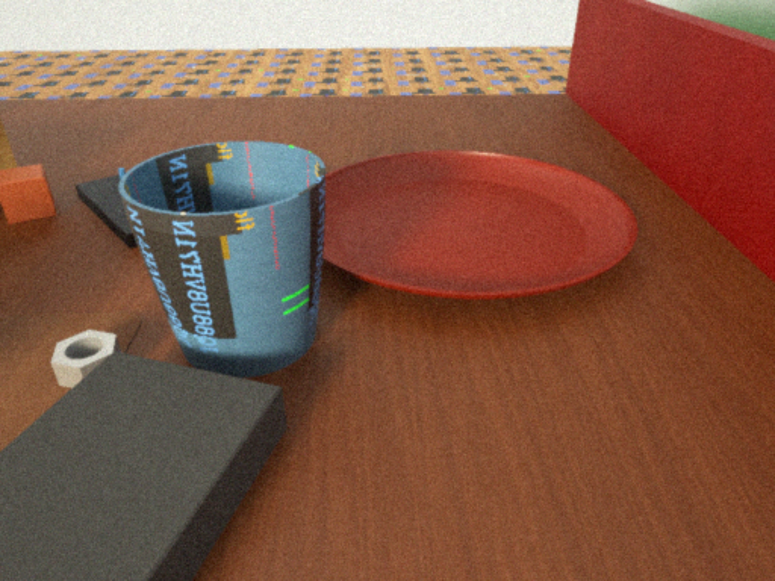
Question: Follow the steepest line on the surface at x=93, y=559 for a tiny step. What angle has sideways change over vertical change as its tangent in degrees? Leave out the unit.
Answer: 90

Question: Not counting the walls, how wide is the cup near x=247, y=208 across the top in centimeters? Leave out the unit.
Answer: 8

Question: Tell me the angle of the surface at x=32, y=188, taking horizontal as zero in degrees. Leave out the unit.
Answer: 89

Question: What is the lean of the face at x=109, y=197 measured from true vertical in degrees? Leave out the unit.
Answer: 90

